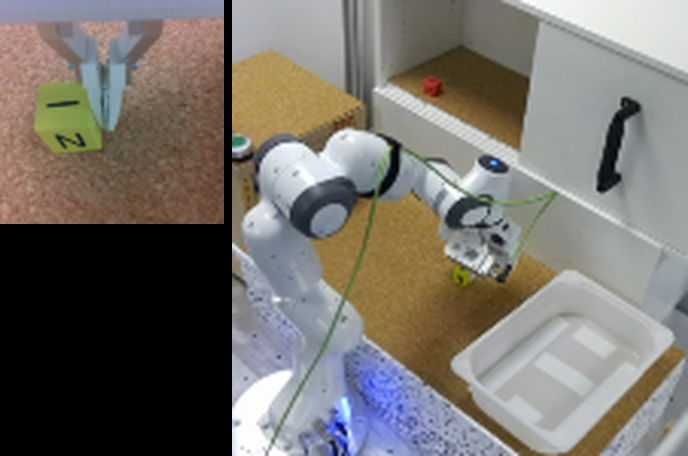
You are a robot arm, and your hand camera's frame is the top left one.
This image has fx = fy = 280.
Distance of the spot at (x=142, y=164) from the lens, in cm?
That's 18.5 cm.

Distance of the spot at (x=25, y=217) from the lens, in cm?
That's 17.4 cm.

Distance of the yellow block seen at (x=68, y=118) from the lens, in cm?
That's 24.0 cm.

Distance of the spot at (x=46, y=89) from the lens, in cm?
That's 25.5 cm.

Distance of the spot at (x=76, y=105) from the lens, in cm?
That's 24.5 cm.

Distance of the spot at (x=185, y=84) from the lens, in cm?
That's 21.3 cm.

